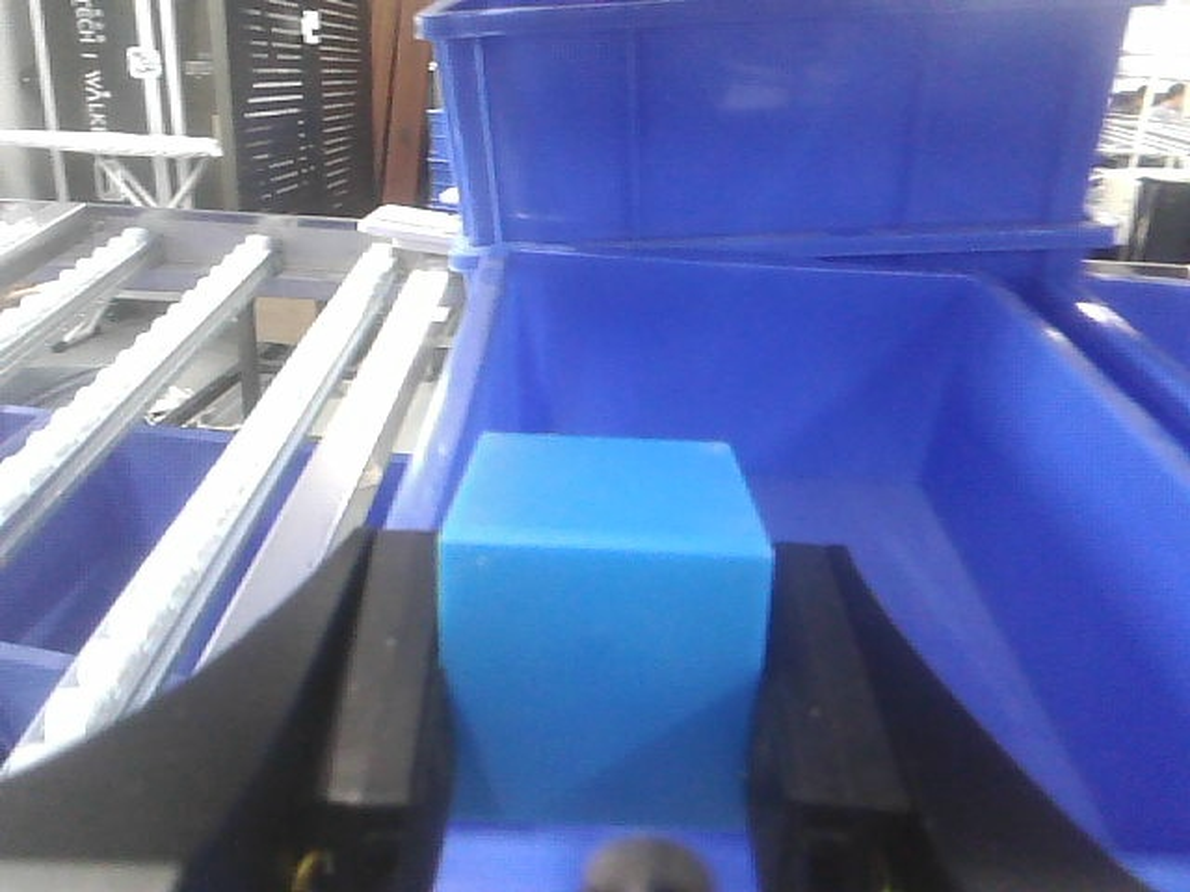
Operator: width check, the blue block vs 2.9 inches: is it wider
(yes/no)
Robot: No
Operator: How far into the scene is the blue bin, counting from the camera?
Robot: 23.9 inches
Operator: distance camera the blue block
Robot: 3.8 inches
